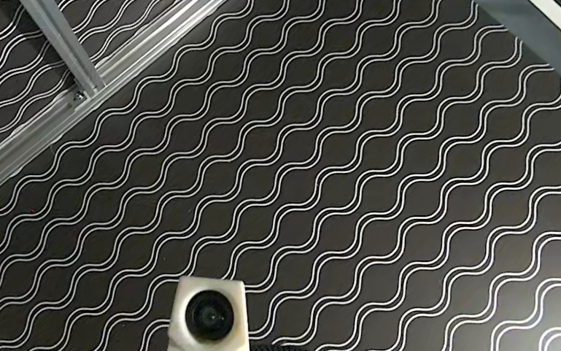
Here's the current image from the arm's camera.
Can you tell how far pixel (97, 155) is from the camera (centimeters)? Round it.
about 65 cm
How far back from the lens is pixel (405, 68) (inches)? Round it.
about 28 in
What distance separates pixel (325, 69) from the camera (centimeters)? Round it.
about 71 cm
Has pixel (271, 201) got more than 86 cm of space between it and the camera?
no
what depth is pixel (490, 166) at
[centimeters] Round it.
about 69 cm
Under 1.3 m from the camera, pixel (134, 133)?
yes
